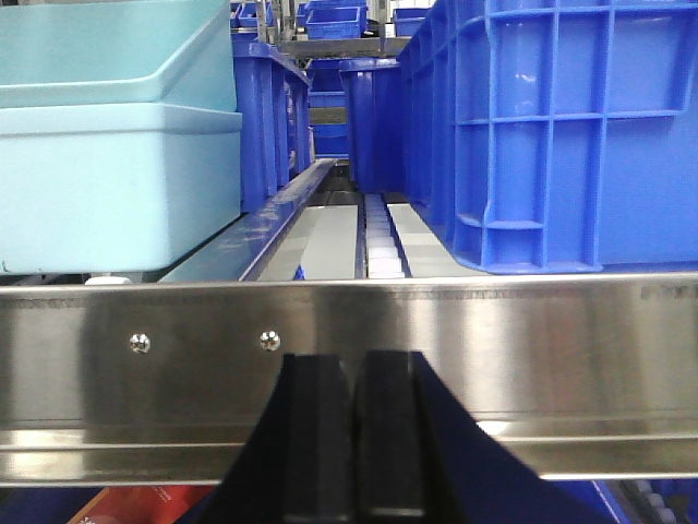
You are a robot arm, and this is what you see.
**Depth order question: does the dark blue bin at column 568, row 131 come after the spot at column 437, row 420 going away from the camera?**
yes

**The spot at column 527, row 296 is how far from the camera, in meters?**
0.234

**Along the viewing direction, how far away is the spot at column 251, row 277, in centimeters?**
29.1

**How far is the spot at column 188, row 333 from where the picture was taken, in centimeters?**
23.5

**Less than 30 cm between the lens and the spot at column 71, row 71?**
no

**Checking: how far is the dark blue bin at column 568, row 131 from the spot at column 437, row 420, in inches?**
9.1

